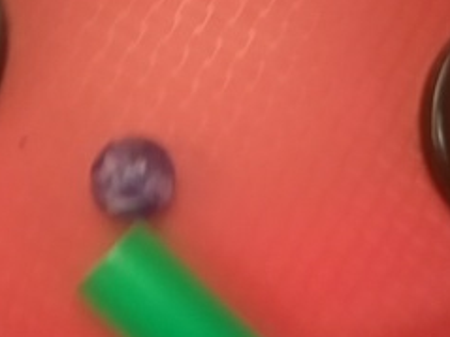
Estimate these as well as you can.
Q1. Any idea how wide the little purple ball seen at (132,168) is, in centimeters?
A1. About 2.5 centimeters, judging by the image.

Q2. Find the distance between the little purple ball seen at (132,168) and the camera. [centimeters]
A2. The camera is 18.6 centimeters from the little purple ball seen at (132,168).

